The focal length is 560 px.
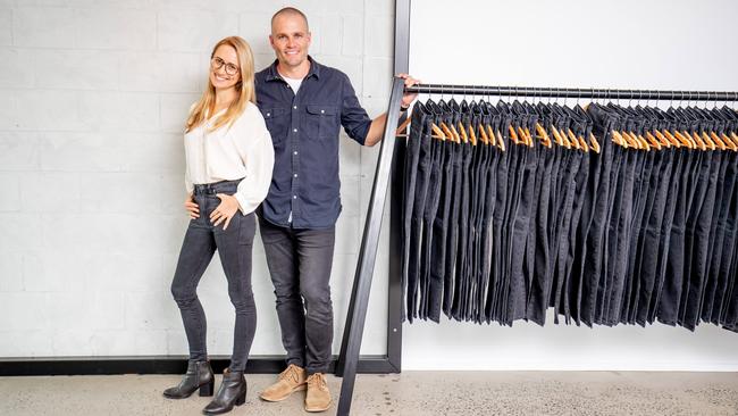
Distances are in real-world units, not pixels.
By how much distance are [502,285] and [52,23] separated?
2.35 meters

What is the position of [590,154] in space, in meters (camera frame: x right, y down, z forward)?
(0.90, -0.22, 2.28)

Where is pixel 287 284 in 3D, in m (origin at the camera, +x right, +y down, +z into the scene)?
(-0.36, 0.34, 2.52)

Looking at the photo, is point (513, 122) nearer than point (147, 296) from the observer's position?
Yes

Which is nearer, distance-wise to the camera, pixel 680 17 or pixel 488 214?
pixel 488 214

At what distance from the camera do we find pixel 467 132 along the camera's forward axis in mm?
2217

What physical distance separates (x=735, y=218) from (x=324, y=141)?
1.70 metres

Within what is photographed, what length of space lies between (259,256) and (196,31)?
110 centimetres

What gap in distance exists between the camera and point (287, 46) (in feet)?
7.45

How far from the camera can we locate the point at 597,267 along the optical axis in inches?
89.7

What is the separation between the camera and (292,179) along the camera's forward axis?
2363 millimetres

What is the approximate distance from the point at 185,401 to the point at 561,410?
1654 mm

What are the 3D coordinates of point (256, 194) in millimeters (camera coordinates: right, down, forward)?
(-448, -52, 2236)

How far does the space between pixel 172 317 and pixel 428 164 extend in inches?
59.8

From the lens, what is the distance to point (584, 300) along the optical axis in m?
2.35

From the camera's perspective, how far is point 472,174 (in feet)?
7.47

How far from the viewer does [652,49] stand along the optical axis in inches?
109

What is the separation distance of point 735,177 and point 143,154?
8.46ft

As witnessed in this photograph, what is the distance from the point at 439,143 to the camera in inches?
88.9

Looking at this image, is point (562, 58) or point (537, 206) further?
point (562, 58)

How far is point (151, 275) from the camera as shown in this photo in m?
2.77
